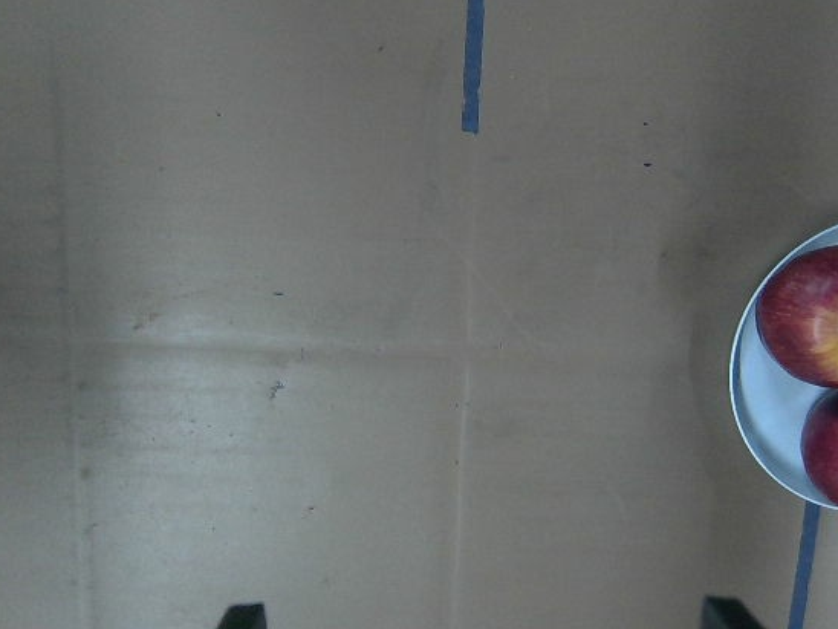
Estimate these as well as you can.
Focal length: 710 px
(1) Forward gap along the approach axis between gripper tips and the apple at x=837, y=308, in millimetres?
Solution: About 220 mm, forward only.
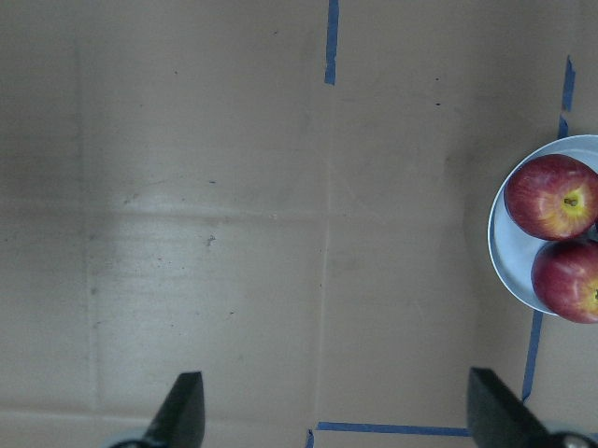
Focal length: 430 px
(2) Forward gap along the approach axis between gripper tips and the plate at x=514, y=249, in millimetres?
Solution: About 290 mm, forward only.
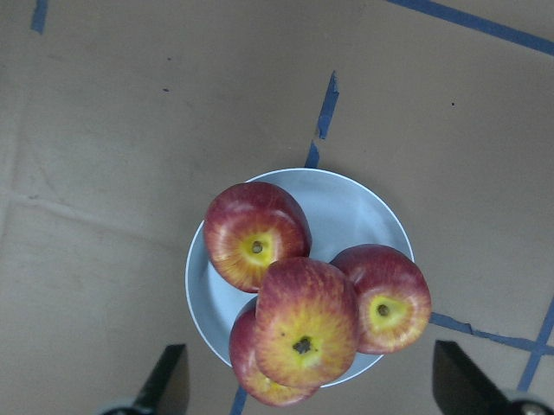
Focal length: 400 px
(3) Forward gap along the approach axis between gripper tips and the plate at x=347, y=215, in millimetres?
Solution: About 172 mm, forward only.
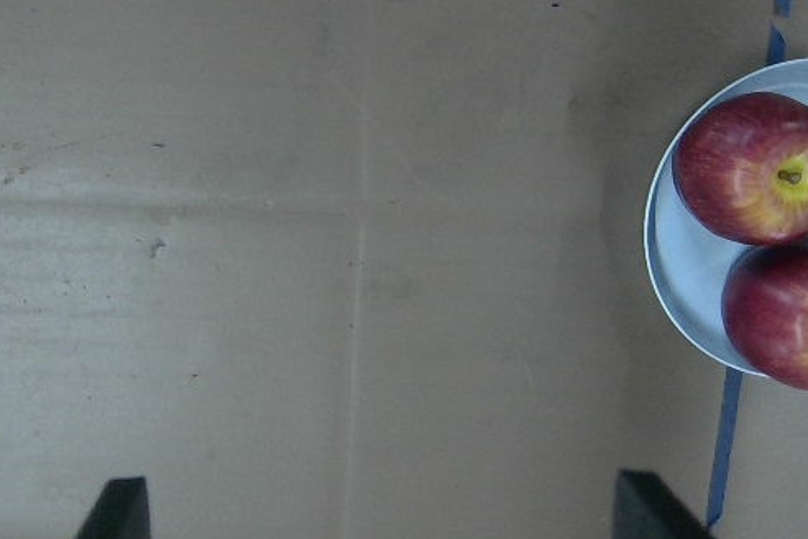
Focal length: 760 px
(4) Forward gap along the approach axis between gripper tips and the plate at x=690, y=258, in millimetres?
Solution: About 289 mm, forward only.
